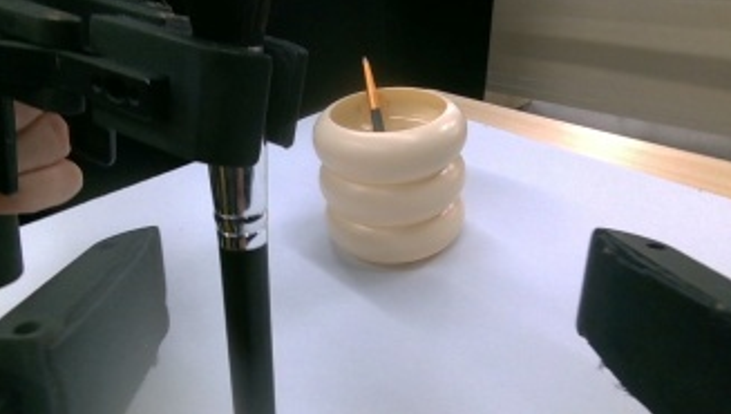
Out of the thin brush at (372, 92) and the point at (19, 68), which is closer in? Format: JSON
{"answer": "point at (19, 68)"}
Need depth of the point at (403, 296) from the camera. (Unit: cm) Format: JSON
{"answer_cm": 31}
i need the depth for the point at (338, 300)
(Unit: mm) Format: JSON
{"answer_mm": 315}
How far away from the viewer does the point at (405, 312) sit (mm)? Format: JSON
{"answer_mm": 302}
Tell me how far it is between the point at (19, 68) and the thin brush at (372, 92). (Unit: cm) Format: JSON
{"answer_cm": 28}
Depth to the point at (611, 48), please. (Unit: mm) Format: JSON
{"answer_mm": 1446}
